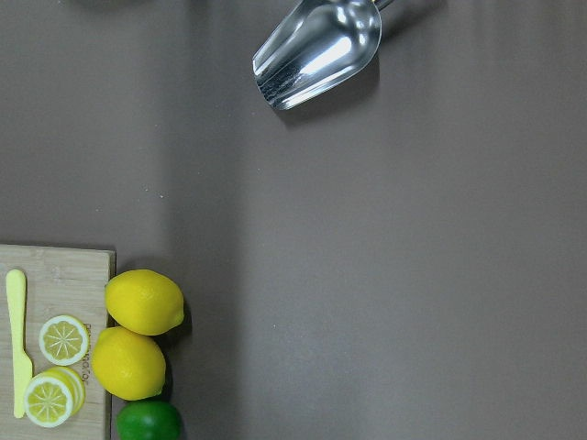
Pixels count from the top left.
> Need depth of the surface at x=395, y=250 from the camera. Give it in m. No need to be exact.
I'd say 0.48 metres.
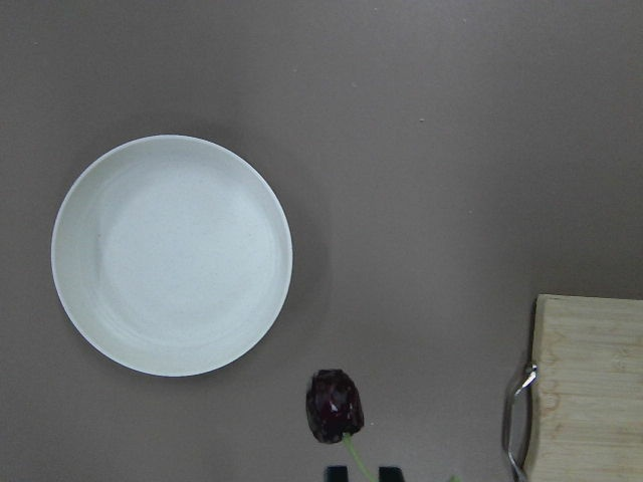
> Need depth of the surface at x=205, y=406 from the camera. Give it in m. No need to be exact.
I'd say 0.43 metres.
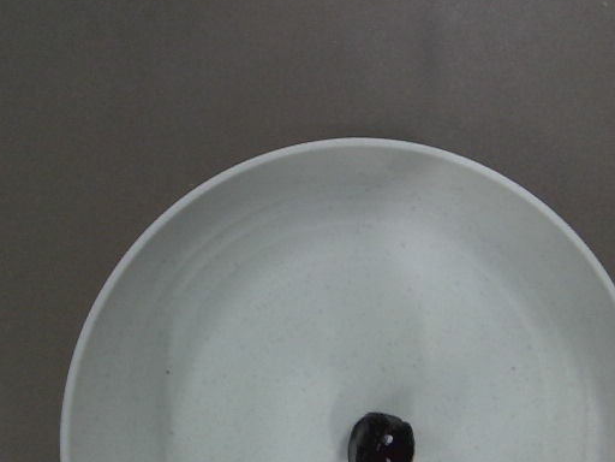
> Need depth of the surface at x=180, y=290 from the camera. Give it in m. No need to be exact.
I'd say 0.22 metres.
